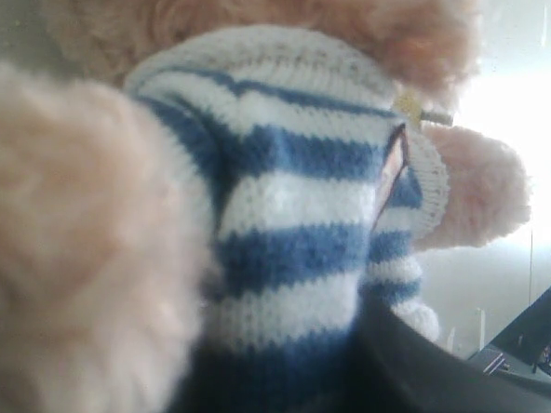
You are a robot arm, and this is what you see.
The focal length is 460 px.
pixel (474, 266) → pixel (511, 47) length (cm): 36
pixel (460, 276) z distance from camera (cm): 55
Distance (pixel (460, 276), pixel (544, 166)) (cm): 52
